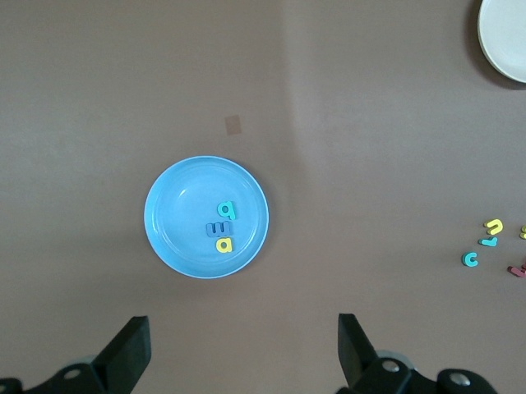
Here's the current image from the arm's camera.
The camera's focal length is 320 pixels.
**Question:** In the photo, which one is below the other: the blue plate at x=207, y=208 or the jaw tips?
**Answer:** In the photo, the jaw tips are below the blue plate at x=207, y=208.

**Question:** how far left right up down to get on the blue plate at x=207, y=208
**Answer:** Shift 8.6 centimetres left and 1.7 centimetres up.

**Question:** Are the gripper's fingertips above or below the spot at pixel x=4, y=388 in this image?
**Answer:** The gripper's fingertips appear above the spot at pixel x=4, y=388 in the image.

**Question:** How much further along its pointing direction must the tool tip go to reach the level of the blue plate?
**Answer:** 36.5 centimetres forward.

